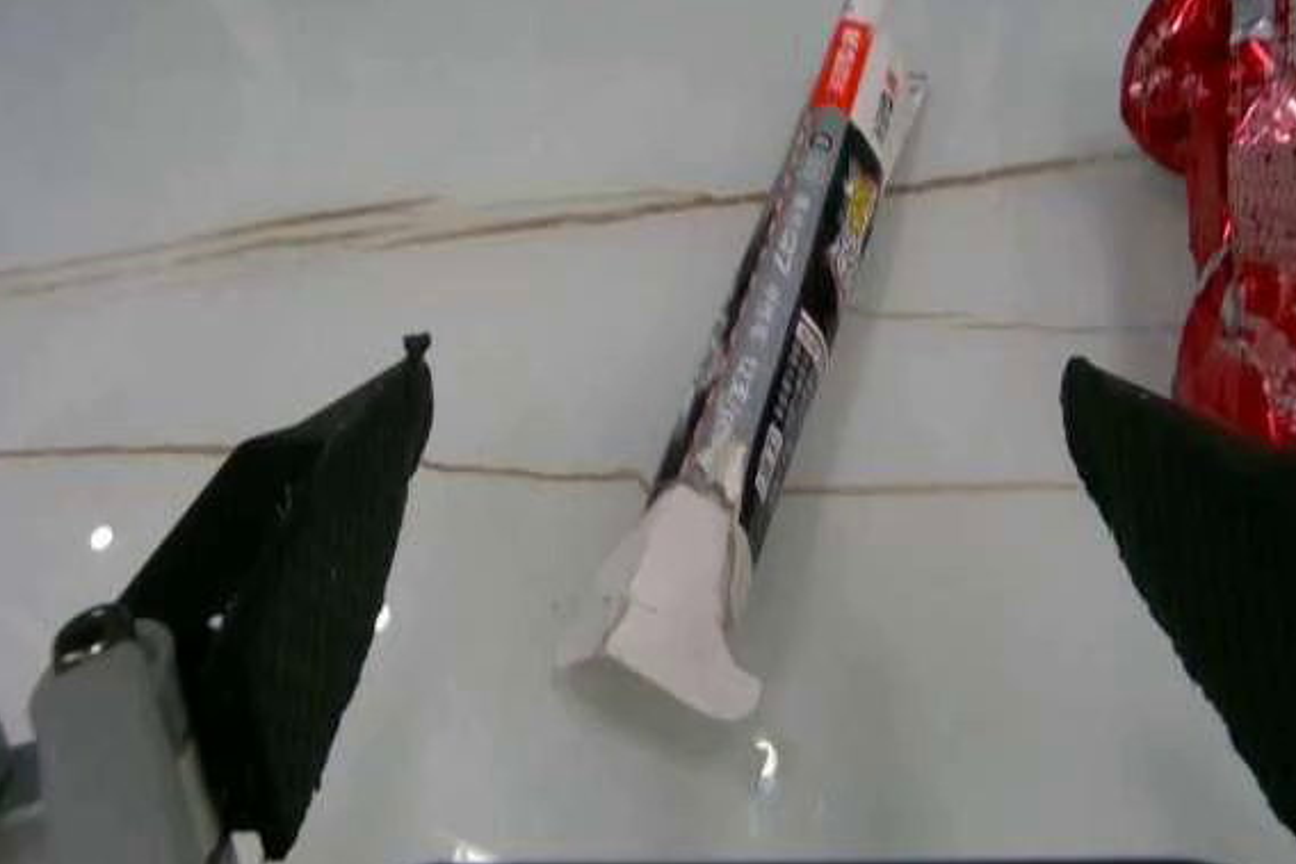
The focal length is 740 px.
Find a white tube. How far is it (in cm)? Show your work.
Position in the image: (770, 327)
Opposite edges: (657, 692), (896, 56)
Size in pixels = √((896 − 657)² + (692 − 56)²) = 679 px
Actual size ≈ 18.7 cm
Distance from the camera = focal length × actual size ÷ size in pixels = 740 × 18.7 ÷ 679 = 20.4 cm
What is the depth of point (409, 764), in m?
0.18
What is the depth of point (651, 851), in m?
0.16
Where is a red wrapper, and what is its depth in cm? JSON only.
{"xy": [1267, 201], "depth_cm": 17.6}
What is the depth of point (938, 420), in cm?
20.6
